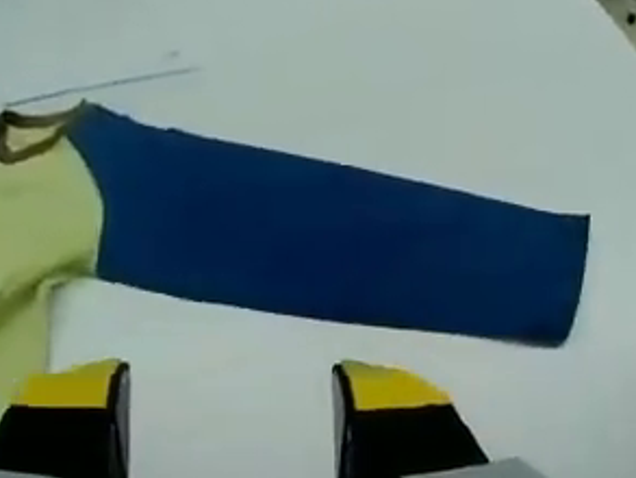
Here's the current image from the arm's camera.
please estimate depth for point <176, 229>
30.8 cm
Next, the distance between point <231, 416> and point <285, 350>.
4.7 cm
depth check: point <229, 359> vs point <211, 170>, which is farther
point <211, 170>
I'd like the distance from the camera to point <415, 155>.
31.8 cm
Can you tell me which is farther away, point <285, 350> or point <42, 103>?
point <42, 103>
